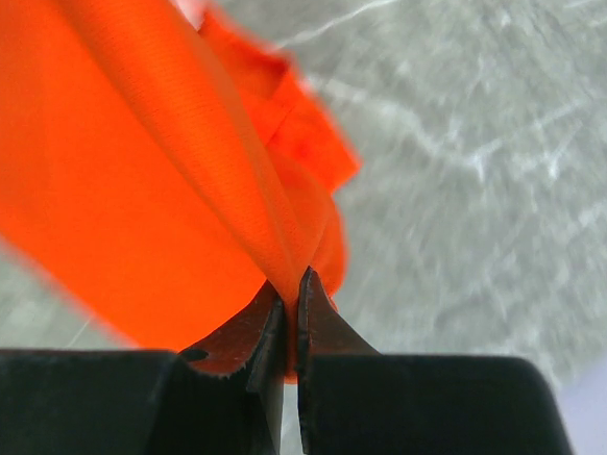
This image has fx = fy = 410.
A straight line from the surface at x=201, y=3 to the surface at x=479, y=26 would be 179 millimetres long.
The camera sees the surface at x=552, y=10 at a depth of 278 millimetres.
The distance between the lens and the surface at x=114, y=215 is 204 millimetres.
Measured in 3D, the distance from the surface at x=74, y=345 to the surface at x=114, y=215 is 120 millimetres.
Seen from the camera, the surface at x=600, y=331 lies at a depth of 380 millimetres.
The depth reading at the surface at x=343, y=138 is 269 millimetres.
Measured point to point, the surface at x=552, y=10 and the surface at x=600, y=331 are 290 millimetres apart.
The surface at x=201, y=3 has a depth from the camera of 230 millimetres.
